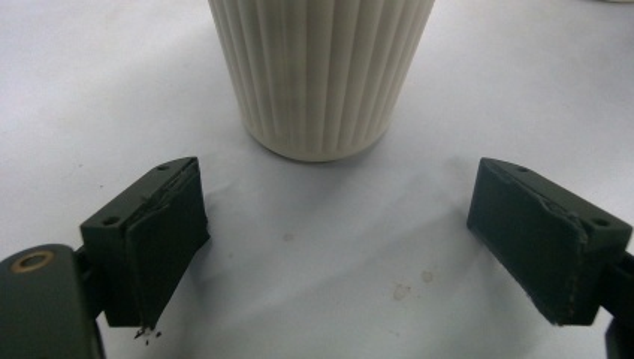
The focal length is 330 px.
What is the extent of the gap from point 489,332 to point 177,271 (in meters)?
0.085

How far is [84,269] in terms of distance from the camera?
0.202 feet

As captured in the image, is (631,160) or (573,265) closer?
(573,265)

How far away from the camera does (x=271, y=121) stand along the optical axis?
0.097 m

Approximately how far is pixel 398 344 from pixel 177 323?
2.40 inches

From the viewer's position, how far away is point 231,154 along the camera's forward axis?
112 mm

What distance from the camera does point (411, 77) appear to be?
130 millimetres

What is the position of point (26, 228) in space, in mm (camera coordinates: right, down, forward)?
(-90, 15, 99)

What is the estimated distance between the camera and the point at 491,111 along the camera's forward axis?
0.405 feet

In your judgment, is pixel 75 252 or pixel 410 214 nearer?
pixel 75 252

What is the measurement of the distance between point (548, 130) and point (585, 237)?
0.254 feet

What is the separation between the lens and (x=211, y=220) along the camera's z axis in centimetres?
10.2

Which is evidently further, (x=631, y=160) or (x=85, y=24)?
(x=85, y=24)

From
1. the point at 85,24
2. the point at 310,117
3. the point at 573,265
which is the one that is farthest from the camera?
the point at 85,24

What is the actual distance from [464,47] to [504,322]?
10.8cm

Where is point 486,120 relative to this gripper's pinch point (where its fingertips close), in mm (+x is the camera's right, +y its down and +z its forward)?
(54, -24, 10)

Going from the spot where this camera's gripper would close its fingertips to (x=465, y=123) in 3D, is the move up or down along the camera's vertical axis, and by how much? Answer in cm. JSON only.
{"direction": "up", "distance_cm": 2.3}

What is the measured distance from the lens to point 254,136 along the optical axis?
0.364 feet

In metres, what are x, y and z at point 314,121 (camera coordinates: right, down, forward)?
(-0.001, -0.016, 0.091)

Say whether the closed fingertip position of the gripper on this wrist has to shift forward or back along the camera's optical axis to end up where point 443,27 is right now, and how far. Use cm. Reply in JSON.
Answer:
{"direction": "forward", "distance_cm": 3.1}

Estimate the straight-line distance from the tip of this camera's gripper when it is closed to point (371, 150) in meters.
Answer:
0.016

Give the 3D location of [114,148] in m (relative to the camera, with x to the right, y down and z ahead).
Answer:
(-0.070, -0.011, 0.112)

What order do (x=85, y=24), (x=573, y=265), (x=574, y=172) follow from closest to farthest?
1. (x=573, y=265)
2. (x=574, y=172)
3. (x=85, y=24)

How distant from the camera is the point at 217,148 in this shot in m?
0.113

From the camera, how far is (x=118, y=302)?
0.062 meters

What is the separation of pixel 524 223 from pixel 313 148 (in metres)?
0.059
